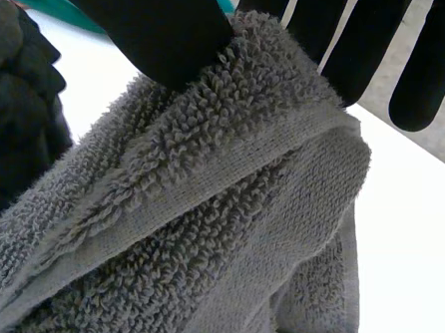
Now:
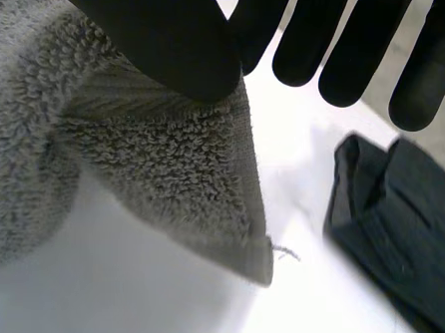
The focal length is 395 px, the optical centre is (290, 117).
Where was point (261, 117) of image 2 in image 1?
[414, 245]
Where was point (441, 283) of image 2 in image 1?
out of view
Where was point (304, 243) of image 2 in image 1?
out of view
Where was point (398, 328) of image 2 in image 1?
out of view
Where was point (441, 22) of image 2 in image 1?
on the gripper
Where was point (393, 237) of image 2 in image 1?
out of view
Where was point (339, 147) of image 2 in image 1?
out of view
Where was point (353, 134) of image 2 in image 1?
out of view
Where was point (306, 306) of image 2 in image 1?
out of view
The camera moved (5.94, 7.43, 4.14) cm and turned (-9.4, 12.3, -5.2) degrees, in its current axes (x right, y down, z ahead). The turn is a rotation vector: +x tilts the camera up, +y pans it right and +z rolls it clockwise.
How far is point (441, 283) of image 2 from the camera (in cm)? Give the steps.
Match in image 1: out of view, so can't triangulate
Depth by eye ≈ 29.0 cm
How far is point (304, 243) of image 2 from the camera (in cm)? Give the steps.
Match in image 1: out of view, so can't triangulate
Depth by eye ≈ 30.7 cm
